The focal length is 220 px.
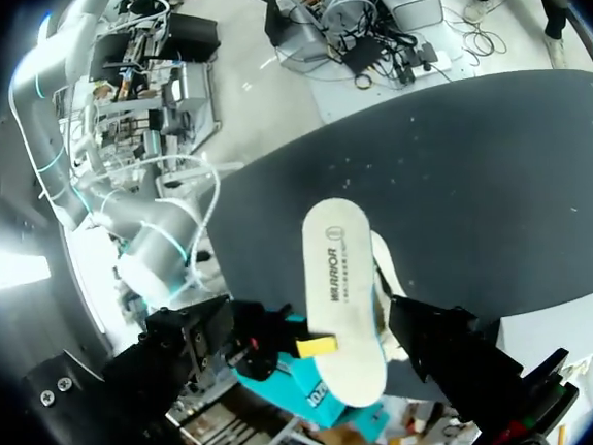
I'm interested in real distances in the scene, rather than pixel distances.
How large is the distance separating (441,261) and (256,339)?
0.947ft

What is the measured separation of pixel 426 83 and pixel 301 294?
925 mm

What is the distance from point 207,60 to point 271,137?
124.6 cm

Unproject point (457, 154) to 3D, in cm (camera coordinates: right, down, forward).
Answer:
(21.8, -9.4, 22.8)

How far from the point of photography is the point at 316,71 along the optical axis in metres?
0.947

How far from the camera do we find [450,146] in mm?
231

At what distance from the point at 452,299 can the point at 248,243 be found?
491 millimetres

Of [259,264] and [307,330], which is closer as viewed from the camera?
[307,330]

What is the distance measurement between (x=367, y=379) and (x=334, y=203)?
19.1cm

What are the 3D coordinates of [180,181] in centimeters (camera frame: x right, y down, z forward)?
(-75.3, -26.6, 126.0)

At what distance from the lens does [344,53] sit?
78.8 cm

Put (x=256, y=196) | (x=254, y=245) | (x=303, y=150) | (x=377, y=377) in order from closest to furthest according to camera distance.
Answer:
(x=377, y=377)
(x=303, y=150)
(x=256, y=196)
(x=254, y=245)

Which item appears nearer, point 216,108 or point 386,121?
point 386,121

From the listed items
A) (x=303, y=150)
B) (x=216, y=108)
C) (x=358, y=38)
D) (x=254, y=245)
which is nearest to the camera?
(x=303, y=150)

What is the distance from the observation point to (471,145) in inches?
8.25

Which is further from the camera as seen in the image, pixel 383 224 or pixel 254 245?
pixel 254 245

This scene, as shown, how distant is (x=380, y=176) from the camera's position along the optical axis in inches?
12.26

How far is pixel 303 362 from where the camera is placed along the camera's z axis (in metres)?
0.379

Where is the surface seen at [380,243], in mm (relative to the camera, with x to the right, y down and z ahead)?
(134, 33, 332)

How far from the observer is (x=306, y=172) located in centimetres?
39.4

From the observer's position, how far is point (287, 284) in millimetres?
522

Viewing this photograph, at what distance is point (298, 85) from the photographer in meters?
1.098

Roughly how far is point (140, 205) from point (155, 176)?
96.2 centimetres
